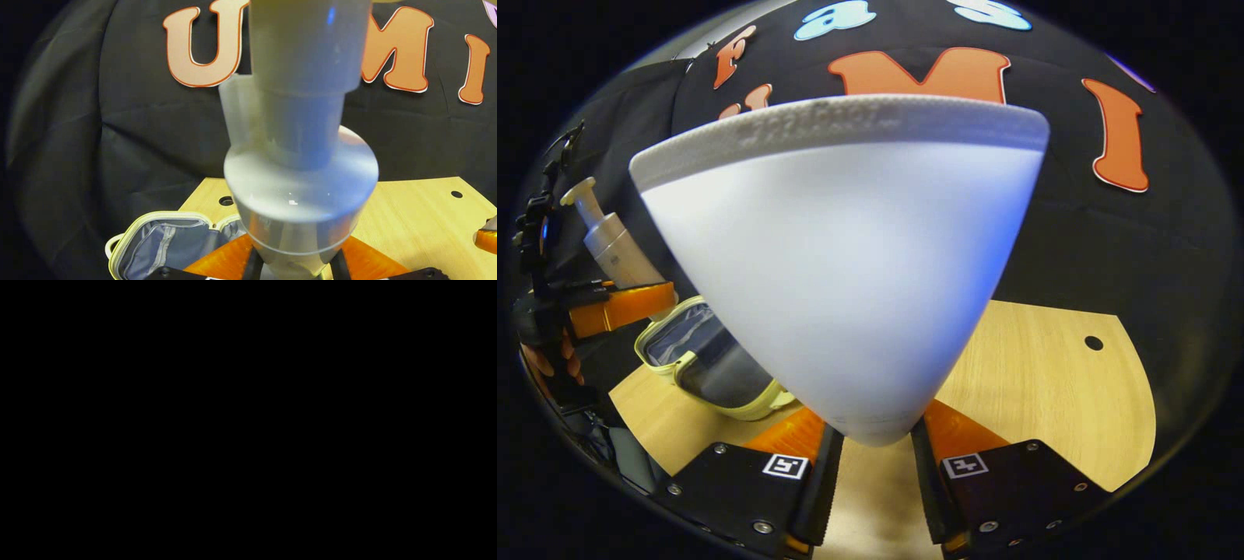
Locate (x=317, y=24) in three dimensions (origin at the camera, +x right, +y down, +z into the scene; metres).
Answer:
(0.013, -0.030, 0.035)

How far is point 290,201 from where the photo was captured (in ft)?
0.187

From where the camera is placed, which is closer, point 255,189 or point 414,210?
point 255,189

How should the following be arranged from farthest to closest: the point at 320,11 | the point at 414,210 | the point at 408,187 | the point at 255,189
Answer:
1. the point at 408,187
2. the point at 414,210
3. the point at 255,189
4. the point at 320,11

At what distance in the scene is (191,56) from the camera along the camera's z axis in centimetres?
51.1

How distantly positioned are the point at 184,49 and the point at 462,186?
1.124m

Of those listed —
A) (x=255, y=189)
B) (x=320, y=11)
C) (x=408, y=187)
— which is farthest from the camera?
(x=408, y=187)

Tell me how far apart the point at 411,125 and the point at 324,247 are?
0.615 m

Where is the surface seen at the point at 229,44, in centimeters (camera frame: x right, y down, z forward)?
(-6.5, -28.6, 47.1)

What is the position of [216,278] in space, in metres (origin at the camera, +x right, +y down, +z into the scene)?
(-0.023, 0.081, 0.080)

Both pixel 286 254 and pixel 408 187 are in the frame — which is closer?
pixel 286 254

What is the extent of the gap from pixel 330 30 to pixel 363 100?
52.7cm

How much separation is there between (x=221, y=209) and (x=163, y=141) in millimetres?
345

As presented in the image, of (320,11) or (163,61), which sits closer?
(320,11)

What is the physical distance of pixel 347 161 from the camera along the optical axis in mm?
62

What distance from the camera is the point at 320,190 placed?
57 millimetres

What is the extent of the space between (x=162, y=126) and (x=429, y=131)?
0.911 m

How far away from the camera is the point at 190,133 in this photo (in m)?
0.644

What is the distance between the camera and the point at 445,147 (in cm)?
43.0

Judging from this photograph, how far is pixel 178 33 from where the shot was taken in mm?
483

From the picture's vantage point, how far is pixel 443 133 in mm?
414

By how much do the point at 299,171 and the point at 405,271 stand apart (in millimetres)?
88

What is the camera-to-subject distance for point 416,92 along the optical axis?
0.400 metres
